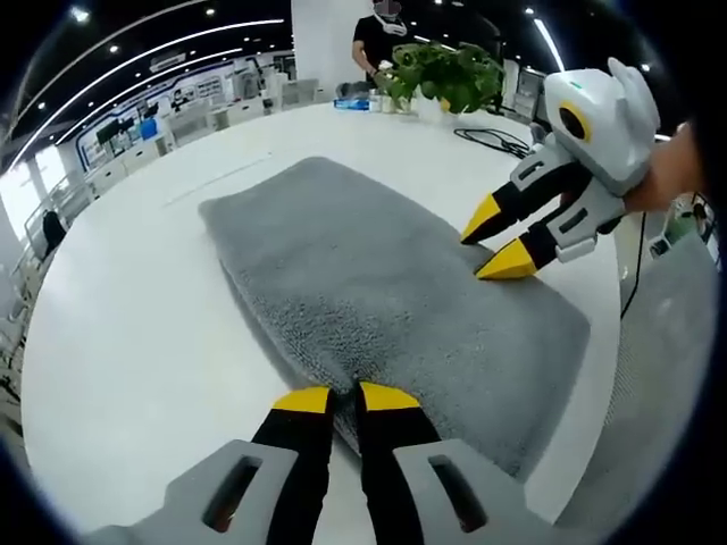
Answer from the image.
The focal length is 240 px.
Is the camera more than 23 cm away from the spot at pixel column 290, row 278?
no

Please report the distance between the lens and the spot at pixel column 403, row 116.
65.9 cm

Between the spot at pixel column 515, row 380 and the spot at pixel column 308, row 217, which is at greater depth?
the spot at pixel column 308, row 217

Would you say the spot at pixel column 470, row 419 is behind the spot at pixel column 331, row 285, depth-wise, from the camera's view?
no

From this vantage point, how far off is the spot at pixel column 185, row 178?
37.0 cm

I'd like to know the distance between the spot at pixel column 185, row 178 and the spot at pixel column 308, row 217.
37.8 cm

